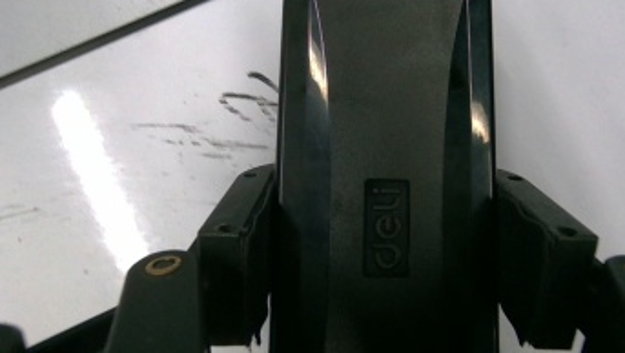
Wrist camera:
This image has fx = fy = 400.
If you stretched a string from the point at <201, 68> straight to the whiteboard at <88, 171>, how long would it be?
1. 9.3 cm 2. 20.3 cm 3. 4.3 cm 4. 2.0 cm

3

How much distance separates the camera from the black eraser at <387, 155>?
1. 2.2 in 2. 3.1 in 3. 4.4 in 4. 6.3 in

2

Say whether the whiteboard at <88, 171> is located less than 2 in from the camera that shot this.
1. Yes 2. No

2

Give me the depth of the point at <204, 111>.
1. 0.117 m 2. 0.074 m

1

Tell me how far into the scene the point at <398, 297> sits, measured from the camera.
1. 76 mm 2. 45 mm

1

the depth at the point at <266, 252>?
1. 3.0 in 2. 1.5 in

1

